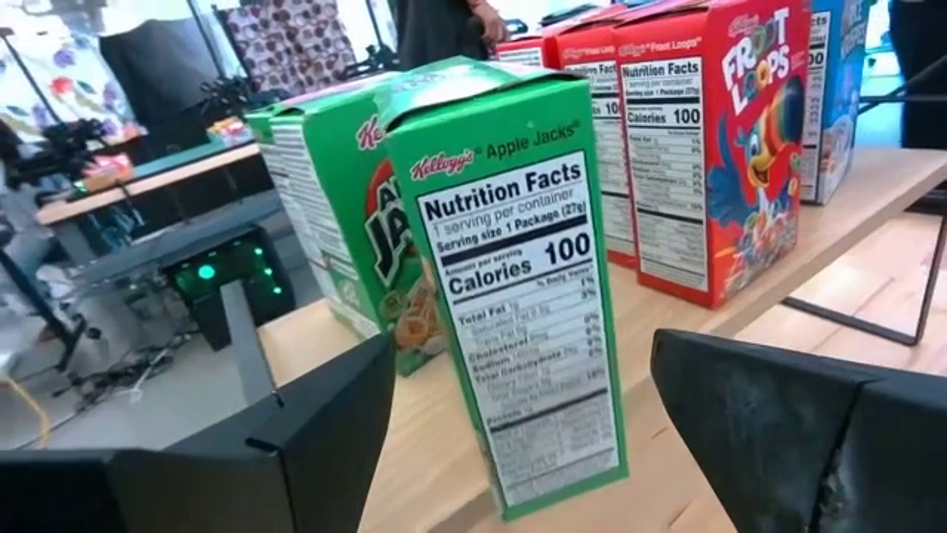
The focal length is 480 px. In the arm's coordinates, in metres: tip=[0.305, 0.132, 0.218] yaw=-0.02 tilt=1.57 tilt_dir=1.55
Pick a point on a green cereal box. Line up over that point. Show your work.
Green cereal box: pixel (484, 120)
Where the gripper would land: (522, 354)
Offset right in the image ≈ 0.000 m
Offset up in the image ≈ 0.005 m
Image right, in the arm's axes = (cos(yaw), sin(yaw)) = (cos(-0.02), sin(-0.02)) = (1.000, -0.020)
Image up, in the arm's axes = (-sin(yaw), cos(yaw)) = (0.020, 1.000)
Move = offset right × image right + offset up × image up = 0.000 × (1.000, -0.020) + 0.005 × (0.020, 1.000) = (0.000, 0.005) m
New position = tip + move = (0.305, 0.132) + (0.000, 0.005) = (0.305, 0.137) m
Distance to move = √(0.000² + 0.005²) = 0.005 m
Lined up to begin with (within 0.02 m)? 0.005 < 0.02, so yes
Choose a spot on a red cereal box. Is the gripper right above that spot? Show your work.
Red cereal box: pixel (583, 42)
Where the gripper would land: (522, 354)
Offset right in the image ≈ 0.052 m
Offset up in the image ≈ 0.144 m
Image right, in the arm's axes = (cos(yaw), sin(yaw)) = (cos(-0.02), sin(-0.02)) = (1.000, -0.020)
Image up, in the arm's axes = (-sin(yaw), cos(yaw)) = (0.020, 1.000)
Move = offset right × image right + offset up × image up = 0.052 × (1.000, -0.020) + 0.144 × (0.020, 1.000) = (0.055, 0.143) m
New position = tip + move = (0.305, 0.132) + (0.055, 0.143) = (0.360, 0.275) m
Distance to move = √(0.055² + 0.143²) = 0.153 m
Lined up (within 0.02 m)? 0.153 ≥ 0.02, so no
